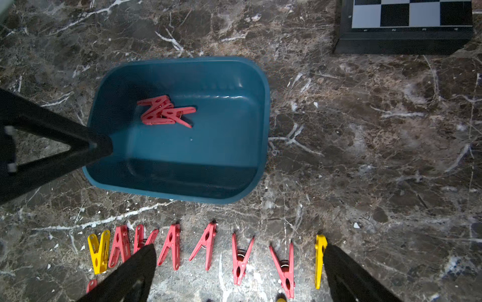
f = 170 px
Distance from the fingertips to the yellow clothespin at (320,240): 15 centimeters.
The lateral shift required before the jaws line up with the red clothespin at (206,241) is 4 centimeters left.
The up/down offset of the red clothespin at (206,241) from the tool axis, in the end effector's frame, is 11 centimeters down.
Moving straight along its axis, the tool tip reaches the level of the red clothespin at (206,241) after 9 centimeters.
